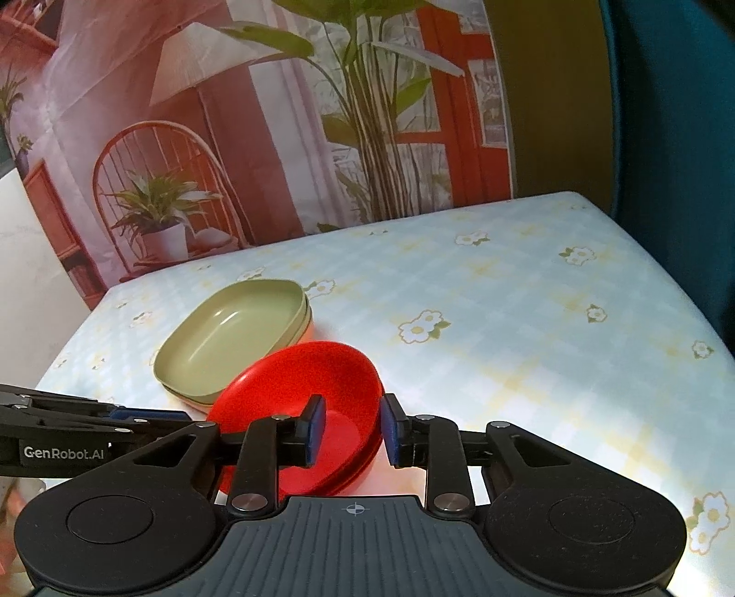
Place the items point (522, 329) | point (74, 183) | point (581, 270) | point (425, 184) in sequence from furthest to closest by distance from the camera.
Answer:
1. point (74, 183)
2. point (425, 184)
3. point (581, 270)
4. point (522, 329)

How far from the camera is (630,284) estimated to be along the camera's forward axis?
0.873ft

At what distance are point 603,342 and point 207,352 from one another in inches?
14.70

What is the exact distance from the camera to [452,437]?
3.36 inches

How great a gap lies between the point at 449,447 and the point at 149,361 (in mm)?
408

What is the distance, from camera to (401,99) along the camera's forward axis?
17.64 inches

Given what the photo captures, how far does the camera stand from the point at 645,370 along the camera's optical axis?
19.4 cm

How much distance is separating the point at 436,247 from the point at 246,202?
397 mm

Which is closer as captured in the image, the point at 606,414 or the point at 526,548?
the point at 526,548

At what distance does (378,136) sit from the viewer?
498 millimetres

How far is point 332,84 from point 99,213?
0.65 m

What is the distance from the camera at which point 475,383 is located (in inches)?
9.55

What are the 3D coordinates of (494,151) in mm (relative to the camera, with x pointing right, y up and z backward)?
(229, 275, -474)

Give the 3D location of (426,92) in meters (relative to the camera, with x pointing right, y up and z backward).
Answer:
(0.113, 0.351, -0.435)

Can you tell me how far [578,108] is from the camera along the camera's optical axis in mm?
416

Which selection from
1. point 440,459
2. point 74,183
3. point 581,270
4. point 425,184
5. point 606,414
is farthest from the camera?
point 74,183

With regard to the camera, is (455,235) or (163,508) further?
(455,235)

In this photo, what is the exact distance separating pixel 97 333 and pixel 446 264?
1.935 ft

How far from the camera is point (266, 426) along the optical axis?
94 mm

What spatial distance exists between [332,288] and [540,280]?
0.23m

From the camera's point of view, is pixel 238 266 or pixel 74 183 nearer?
pixel 238 266

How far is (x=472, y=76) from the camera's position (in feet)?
1.32

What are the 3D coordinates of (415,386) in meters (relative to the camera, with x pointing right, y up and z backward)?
(0.048, -0.050, -0.257)
